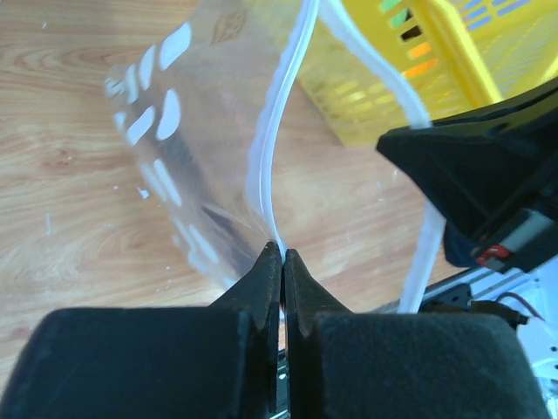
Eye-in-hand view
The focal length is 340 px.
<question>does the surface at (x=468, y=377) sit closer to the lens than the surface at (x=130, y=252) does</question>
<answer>yes</answer>
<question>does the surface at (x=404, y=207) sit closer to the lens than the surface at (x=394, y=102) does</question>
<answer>no</answer>
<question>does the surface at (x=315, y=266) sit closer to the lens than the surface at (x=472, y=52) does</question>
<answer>no</answer>
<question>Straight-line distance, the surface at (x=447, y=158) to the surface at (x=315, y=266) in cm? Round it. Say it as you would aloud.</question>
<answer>thirty-one centimetres</answer>
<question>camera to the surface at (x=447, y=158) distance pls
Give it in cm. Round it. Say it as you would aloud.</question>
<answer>eighteen centimetres</answer>
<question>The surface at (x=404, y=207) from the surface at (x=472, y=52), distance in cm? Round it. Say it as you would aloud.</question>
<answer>thirty-one centimetres</answer>
